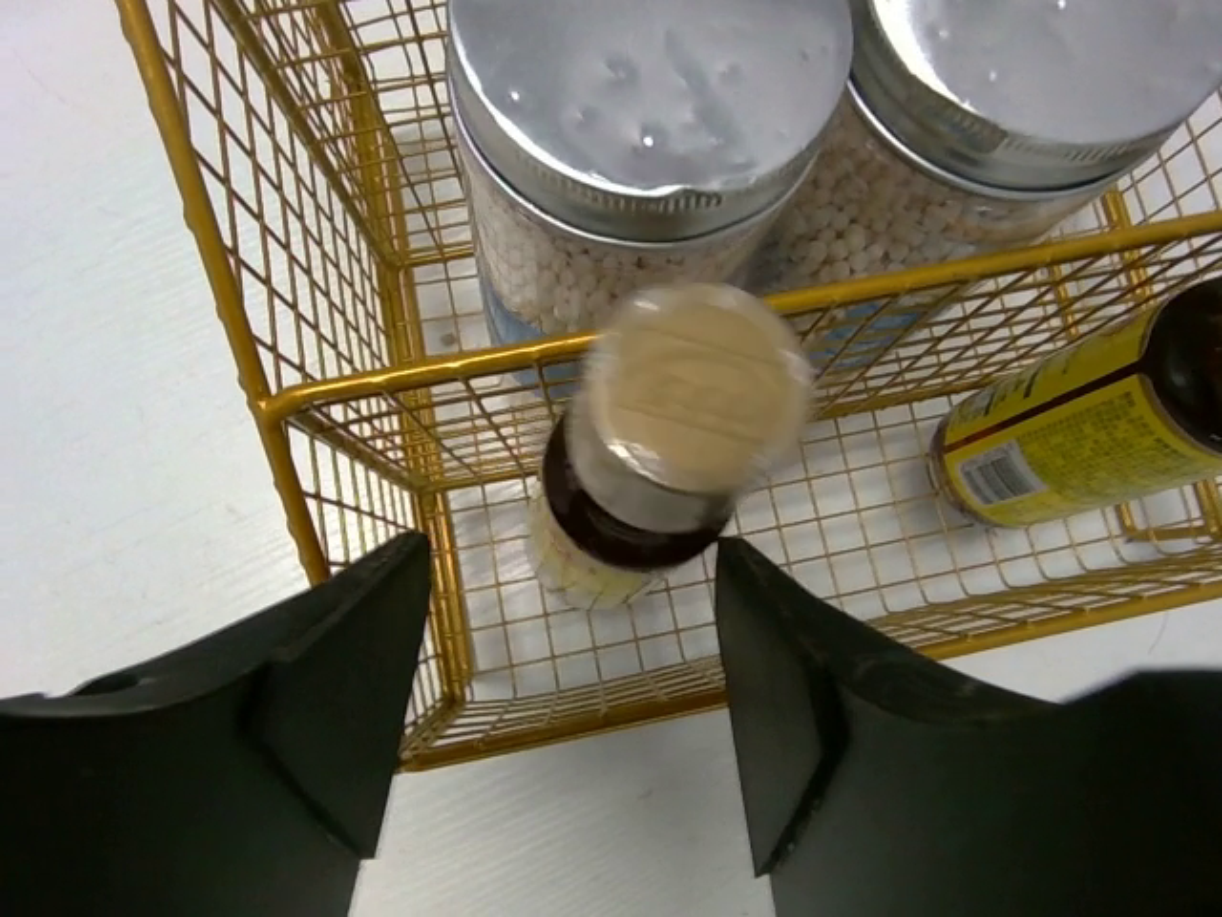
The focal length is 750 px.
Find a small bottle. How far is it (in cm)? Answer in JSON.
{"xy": [1114, 421], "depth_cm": 15.7}
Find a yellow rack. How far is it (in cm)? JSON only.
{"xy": [302, 109], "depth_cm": 17.3}
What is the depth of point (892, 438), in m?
0.279
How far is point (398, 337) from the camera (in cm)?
26.8
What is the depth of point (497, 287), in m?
0.152
